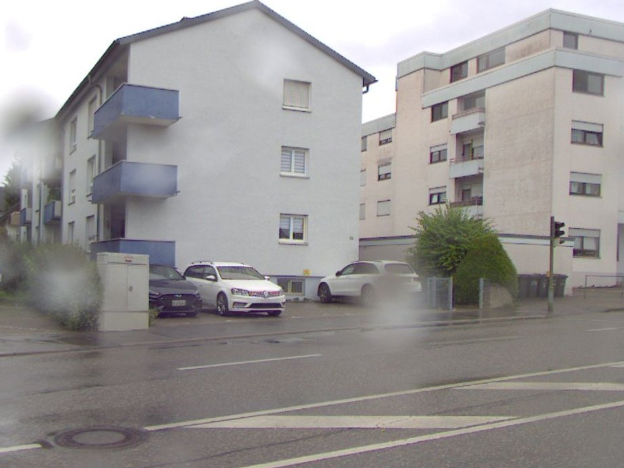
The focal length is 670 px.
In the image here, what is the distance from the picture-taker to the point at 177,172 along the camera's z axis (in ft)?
83.0

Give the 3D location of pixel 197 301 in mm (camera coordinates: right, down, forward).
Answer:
(-3014, 1711, 17425)

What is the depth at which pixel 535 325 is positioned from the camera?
56.3ft

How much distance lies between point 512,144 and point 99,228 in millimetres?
25819

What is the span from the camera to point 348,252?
29.2 metres

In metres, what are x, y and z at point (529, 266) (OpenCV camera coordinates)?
(8.87, 1.37, 30.32)

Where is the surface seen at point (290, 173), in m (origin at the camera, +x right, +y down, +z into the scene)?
(-0.94, -2.34, 27.87)

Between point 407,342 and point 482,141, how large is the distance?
110ft

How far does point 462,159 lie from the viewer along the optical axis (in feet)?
149

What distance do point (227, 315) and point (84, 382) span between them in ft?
14.6

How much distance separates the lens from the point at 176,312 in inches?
687

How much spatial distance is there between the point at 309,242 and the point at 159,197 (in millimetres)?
6695

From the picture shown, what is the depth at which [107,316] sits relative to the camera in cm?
1340

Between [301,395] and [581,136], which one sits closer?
[301,395]

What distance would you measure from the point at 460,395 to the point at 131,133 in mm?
19155

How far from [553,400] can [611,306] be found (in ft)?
61.8

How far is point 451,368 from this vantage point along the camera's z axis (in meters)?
9.82

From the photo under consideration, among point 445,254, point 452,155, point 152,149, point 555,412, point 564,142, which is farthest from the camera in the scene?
point 452,155

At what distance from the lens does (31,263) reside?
799 inches

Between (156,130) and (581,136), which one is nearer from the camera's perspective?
(156,130)

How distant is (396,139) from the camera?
51.9 m

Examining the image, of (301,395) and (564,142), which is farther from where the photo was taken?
(564,142)

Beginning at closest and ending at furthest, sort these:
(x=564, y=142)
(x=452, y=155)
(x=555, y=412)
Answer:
(x=555, y=412), (x=564, y=142), (x=452, y=155)
